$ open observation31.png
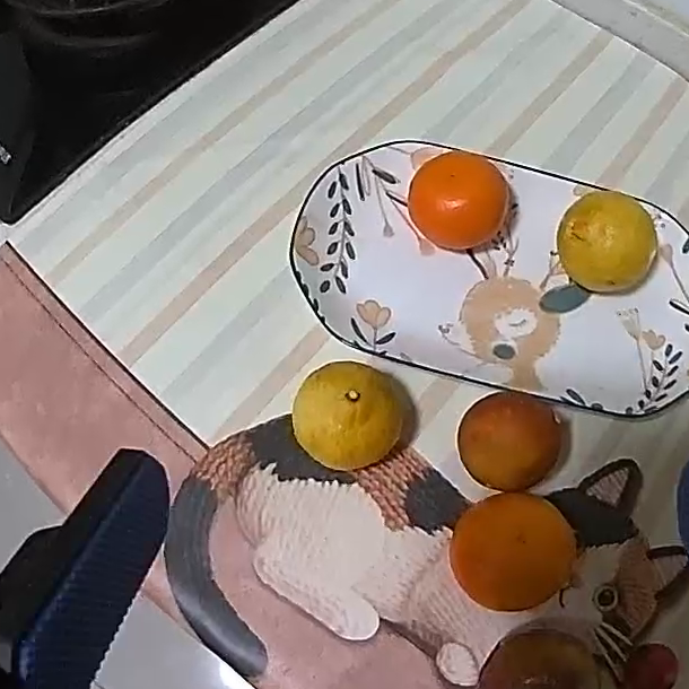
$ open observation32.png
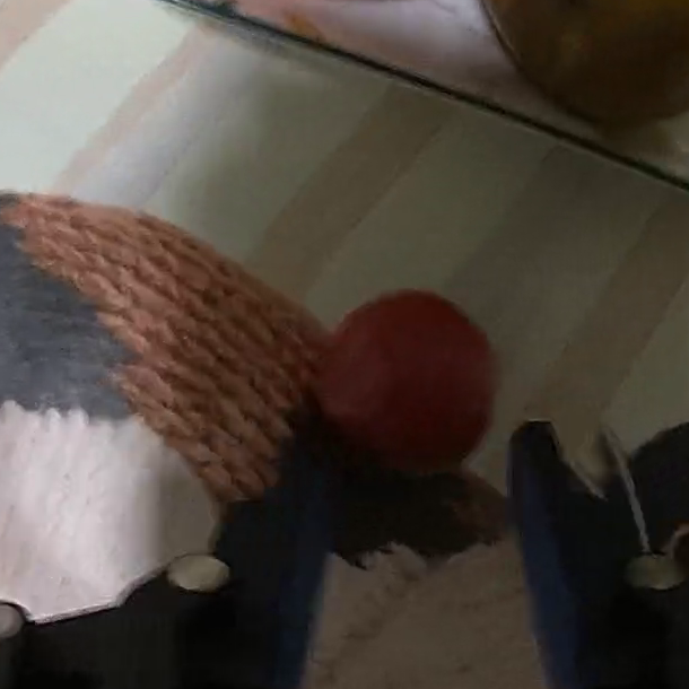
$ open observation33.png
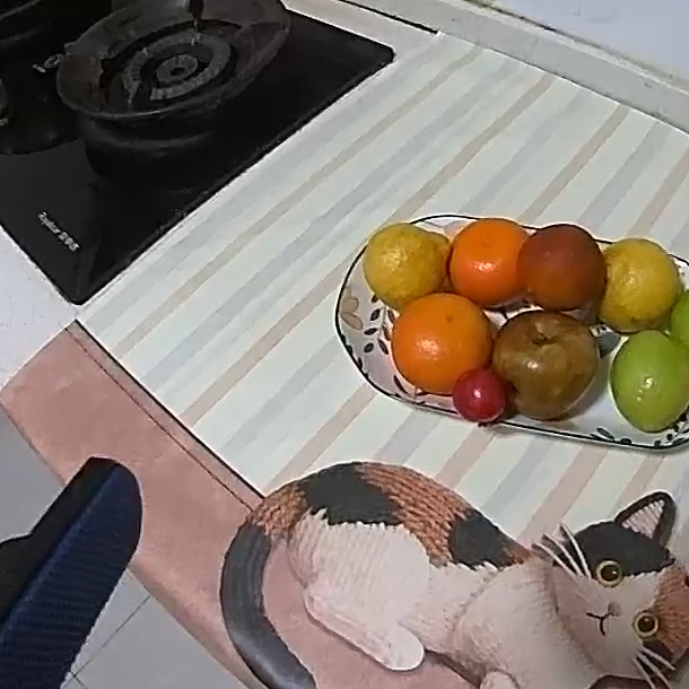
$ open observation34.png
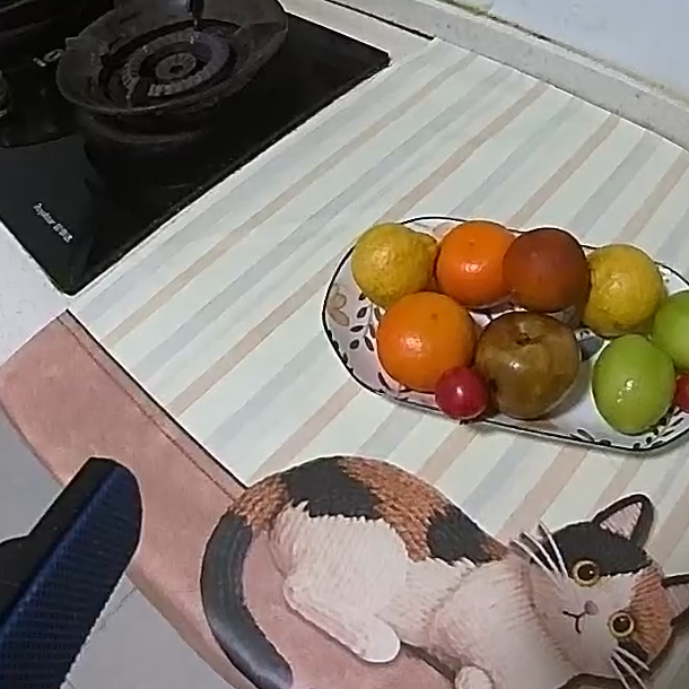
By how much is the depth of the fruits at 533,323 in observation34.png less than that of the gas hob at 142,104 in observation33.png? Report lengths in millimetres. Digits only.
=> 212
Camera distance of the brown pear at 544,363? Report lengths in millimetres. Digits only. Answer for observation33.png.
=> 386
